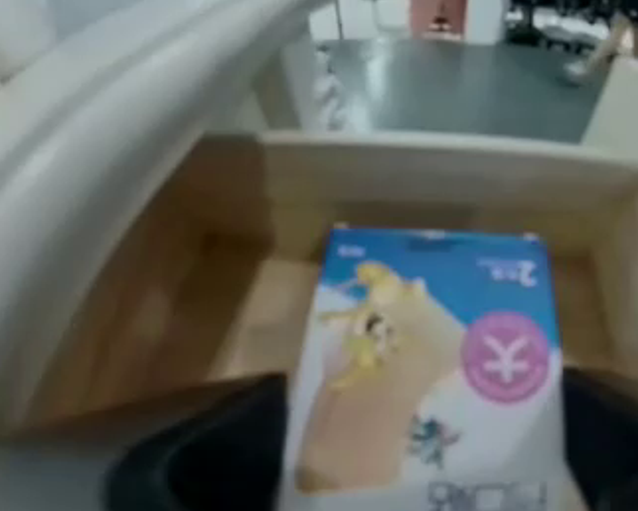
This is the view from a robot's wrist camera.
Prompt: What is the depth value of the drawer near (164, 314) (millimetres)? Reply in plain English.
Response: Maybe 180 mm.

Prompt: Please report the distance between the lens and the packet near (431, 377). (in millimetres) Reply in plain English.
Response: Roughly 86 mm.

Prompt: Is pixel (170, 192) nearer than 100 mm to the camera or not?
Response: No

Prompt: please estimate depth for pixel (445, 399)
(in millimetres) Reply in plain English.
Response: Its depth is about 82 mm.

